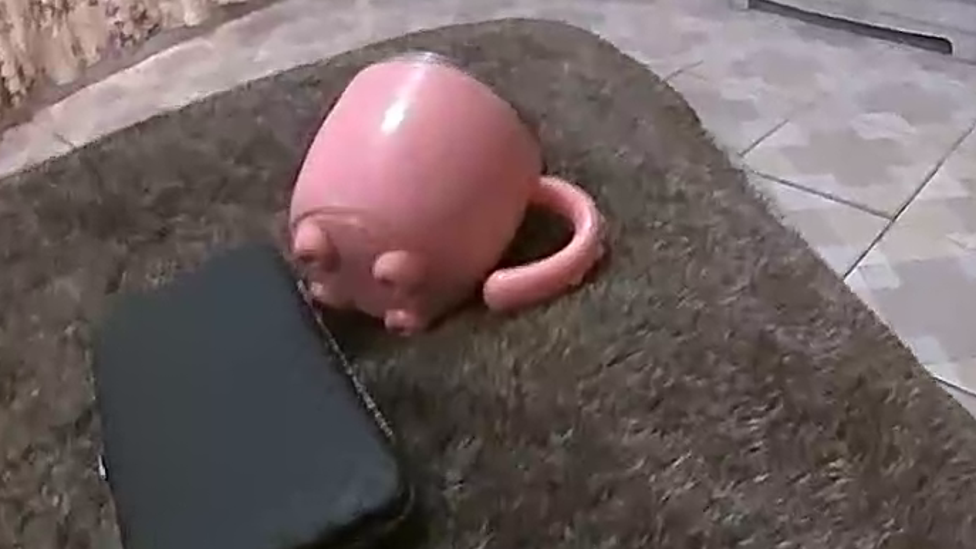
Does the pink pig-shaped mug seen at <421, 175> measure less than 17 cm from side to side?

Yes

How far is the black case seen at <246, 451> from me, looking through this camera? Use centimetres.

About 23.5 cm.

